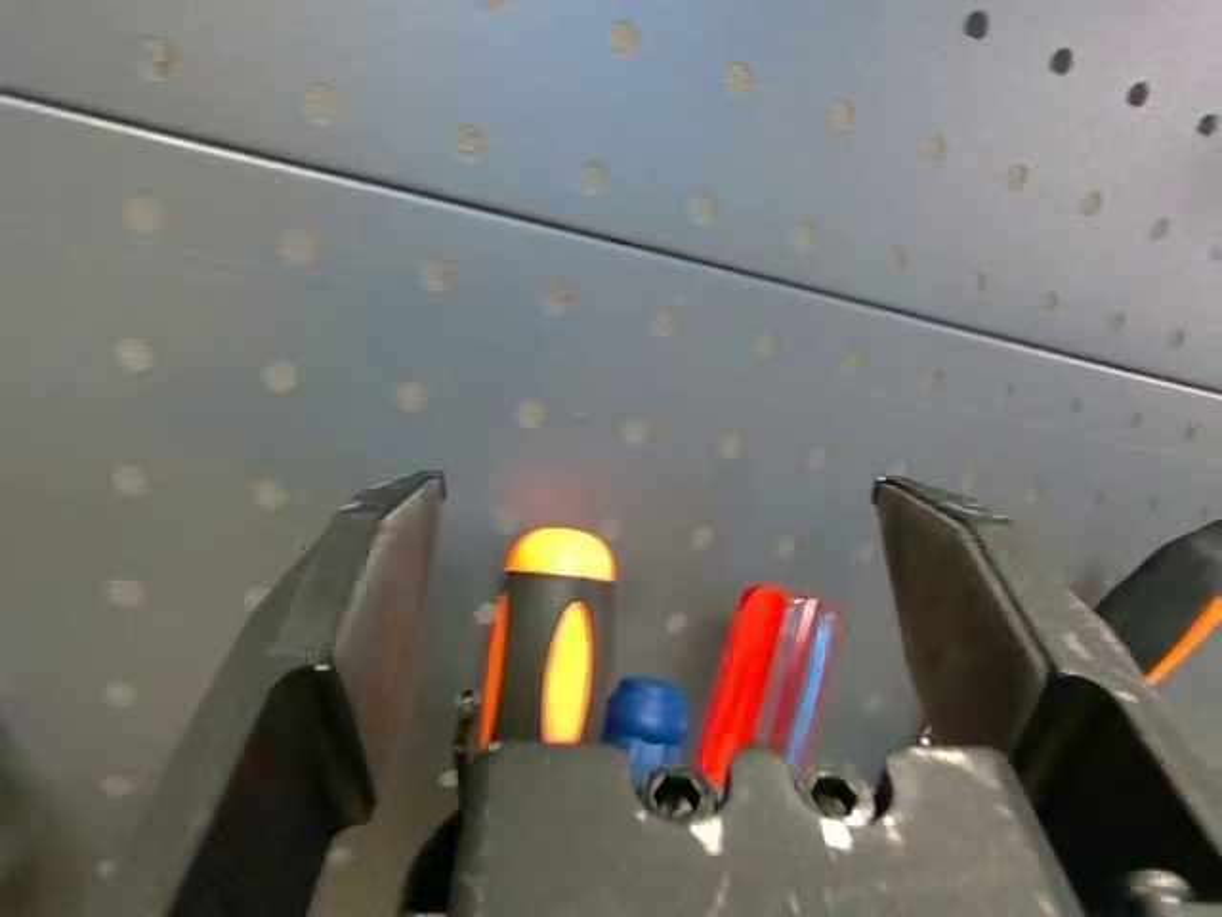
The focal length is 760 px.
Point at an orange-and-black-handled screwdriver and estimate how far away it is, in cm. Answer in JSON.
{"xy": [545, 679], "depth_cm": 14.3}
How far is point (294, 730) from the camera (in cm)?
7.6
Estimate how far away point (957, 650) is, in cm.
9.5
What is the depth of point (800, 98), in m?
0.152
